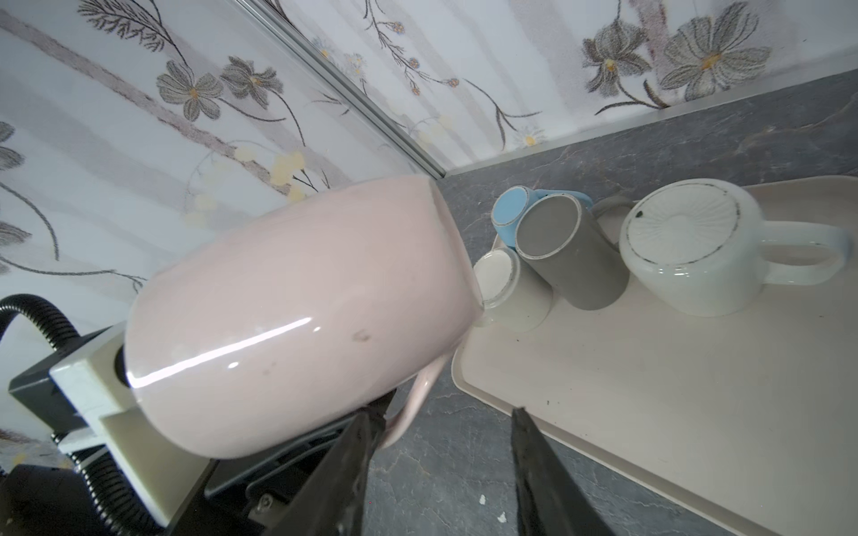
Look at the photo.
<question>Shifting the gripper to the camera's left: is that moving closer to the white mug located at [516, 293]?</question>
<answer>no</answer>
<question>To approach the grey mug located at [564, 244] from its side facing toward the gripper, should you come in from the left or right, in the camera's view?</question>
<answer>left</answer>
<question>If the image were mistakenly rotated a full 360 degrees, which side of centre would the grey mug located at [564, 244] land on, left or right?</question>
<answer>right</answer>
